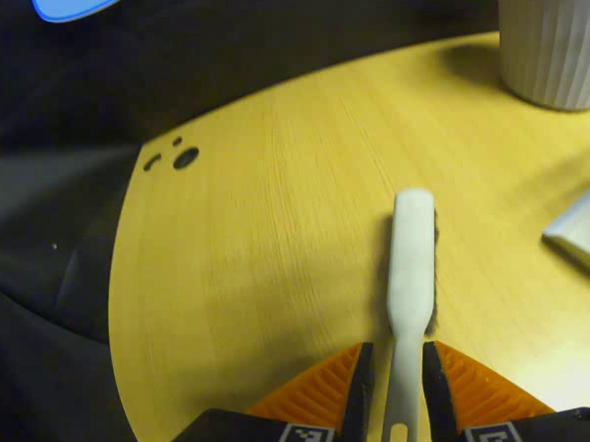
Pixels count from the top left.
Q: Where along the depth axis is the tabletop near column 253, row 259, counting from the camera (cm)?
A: 32.7 cm or so.
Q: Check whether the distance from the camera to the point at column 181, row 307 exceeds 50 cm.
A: No
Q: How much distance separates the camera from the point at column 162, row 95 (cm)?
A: It's roughly 43.2 cm from the lens.
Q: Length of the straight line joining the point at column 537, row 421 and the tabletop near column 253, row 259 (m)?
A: Roughly 0.296 m in a straight line.
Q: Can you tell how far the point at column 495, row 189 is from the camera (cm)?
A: I'd estimate 26.7 cm.
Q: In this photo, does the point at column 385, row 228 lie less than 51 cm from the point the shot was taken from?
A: Yes
